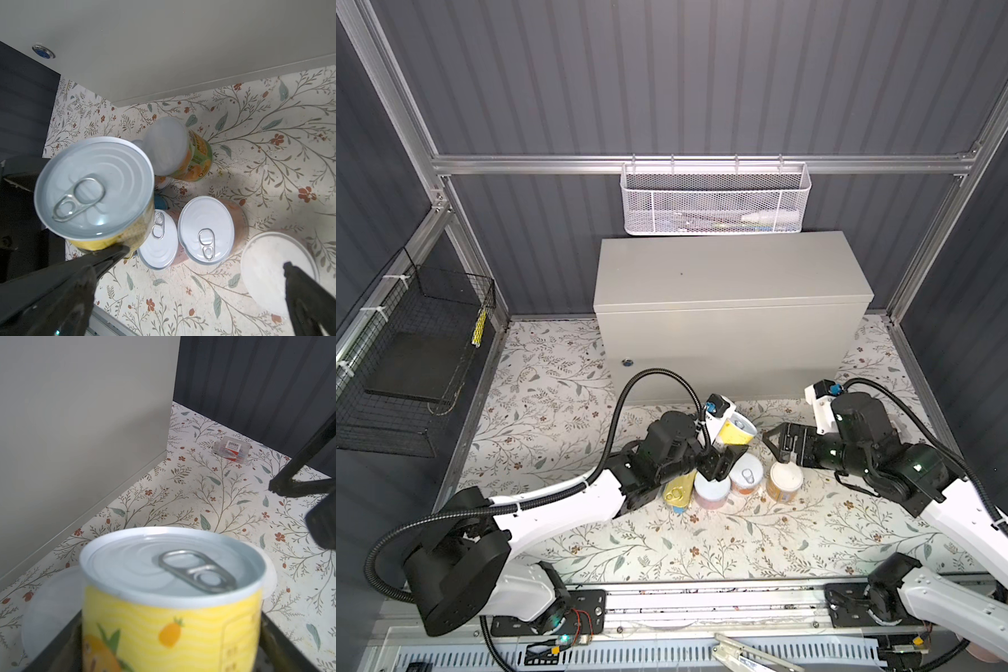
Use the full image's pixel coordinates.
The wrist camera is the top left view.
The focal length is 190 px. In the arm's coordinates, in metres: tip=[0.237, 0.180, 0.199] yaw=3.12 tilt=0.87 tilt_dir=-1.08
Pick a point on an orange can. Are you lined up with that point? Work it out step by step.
Orange can: at (206, 229)
Spot straight below the gripper: (248, 249)
Error right in the picture ≈ -0.051 m
Error up in the picture ≈ 0.017 m
Picture right, in the arm's axes = (cos(yaw), sin(yaw)) = (cos(3.12), sin(3.12)) = (-1.000, 0.022)
Picture up, in the arm's axes = (-sin(yaw), cos(yaw)) = (-0.022, -1.000)
Move = error right × picture right + error up × picture up = -0.051 × (-1.000, 0.022) + 0.017 × (-0.022, -1.000) = (0.051, -0.018) m
New position = tip + move = (0.237, 0.180) + (0.051, -0.018) = (0.288, 0.162) m
Length of the move = √(0.051² + (-0.018)²) = 0.054 m
Lined up (within 0.02 m)? 0.054 ≥ 0.02, so no
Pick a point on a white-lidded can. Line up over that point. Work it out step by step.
White-lidded can: at (275, 268)
Spot straight below the gripper: (248, 249)
Error right in the picture ≈ 0.022 m
Error up in the picture ≈ -0.014 m
Picture right, in the arm's axes = (cos(yaw), sin(yaw)) = (cos(3.12), sin(3.12)) = (-1.000, 0.022)
Picture up, in the arm's axes = (-sin(yaw), cos(yaw)) = (-0.022, -1.000)
Move = error right × picture right + error up × picture up = 0.022 × (-1.000, 0.022) + (-0.014) × (-0.022, -1.000) = (-0.022, 0.014) m
New position = tip + move = (0.237, 0.180) + (-0.022, 0.014) = (0.215, 0.194) m
Length of the move = √((-0.022)² + 0.014²) = 0.026 m
Lined up before the move (within 0.02 m)? 0.026 ≥ 0.02, so no
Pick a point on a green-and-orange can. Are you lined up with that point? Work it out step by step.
Green-and-orange can: at (179, 152)
Spot straight below the gripper: (248, 249)
Error right in the picture ≈ -0.072 m
Error up in the picture ≈ 0.103 m
Picture right, in the arm's axes = (cos(yaw), sin(yaw)) = (cos(3.12), sin(3.12)) = (-1.000, 0.022)
Picture up, in the arm's axes = (-sin(yaw), cos(yaw)) = (-0.022, -1.000)
Move = error right × picture right + error up × picture up = -0.072 × (-1.000, 0.022) + 0.103 × (-0.022, -1.000) = (0.070, -0.105) m
New position = tip + move = (0.237, 0.180) + (0.070, -0.105) = (0.307, 0.075) m
Length of the move = √(0.070² + (-0.105)²) = 0.126 m
Lined up (within 0.02 m)? 0.126 ≥ 0.02, so no
